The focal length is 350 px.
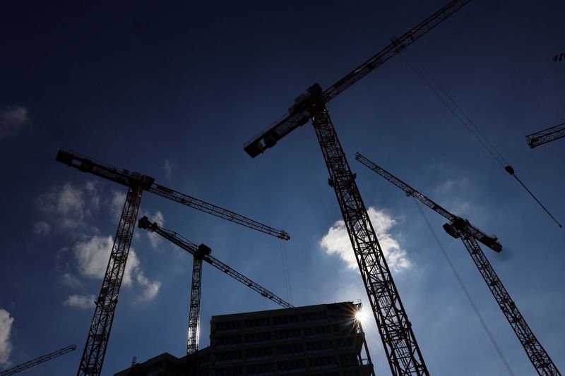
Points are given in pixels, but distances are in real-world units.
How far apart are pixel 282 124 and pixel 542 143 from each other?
110ft

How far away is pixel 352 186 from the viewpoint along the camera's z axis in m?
35.7

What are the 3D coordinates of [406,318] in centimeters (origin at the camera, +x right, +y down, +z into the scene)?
(978, 1031, 2745)

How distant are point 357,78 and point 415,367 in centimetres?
3464

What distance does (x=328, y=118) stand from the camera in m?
41.7

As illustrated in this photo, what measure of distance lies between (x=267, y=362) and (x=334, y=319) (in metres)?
14.8

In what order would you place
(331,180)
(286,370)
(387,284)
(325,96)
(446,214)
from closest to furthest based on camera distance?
(387,284) < (331,180) < (325,96) < (286,370) < (446,214)

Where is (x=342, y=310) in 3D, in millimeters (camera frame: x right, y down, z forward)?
(12029, 24480, 69312)

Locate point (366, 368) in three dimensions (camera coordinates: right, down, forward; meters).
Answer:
(14.42, 31.16, 59.97)

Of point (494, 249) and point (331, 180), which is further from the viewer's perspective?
point (494, 249)

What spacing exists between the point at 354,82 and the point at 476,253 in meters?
45.6

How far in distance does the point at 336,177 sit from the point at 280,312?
4299 cm

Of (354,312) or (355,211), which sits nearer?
(355,211)

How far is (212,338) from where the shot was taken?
219ft

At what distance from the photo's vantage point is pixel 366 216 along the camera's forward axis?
33.7m

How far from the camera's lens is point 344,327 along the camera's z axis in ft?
218

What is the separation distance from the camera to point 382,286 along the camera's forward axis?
29641 mm

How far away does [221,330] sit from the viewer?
68000 millimetres

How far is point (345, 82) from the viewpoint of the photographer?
45.5 meters

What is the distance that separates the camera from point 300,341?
65.2 metres

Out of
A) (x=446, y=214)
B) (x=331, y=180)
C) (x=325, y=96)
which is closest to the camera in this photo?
(x=331, y=180)

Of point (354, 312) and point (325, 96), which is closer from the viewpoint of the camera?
point (325, 96)

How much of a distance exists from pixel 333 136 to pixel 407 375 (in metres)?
24.8
